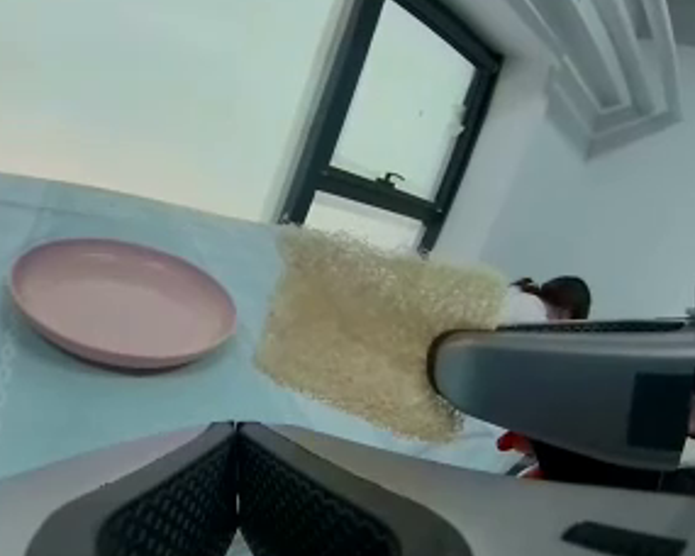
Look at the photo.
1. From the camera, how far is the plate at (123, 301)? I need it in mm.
Roughly 366 mm
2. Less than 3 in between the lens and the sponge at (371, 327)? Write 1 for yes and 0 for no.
0
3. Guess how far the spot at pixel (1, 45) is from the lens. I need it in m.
Roughly 0.576 m
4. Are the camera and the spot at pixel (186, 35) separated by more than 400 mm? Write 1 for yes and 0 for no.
1
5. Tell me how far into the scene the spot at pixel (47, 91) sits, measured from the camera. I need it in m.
Roughly 0.717 m
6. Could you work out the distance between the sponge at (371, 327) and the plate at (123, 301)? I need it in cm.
Roughly 35.0 cm
